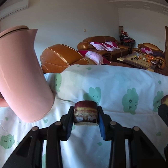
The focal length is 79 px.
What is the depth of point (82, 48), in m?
2.146
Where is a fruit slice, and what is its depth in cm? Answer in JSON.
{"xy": [85, 112], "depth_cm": 9.4}
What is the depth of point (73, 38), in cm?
206.1
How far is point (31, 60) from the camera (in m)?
0.131
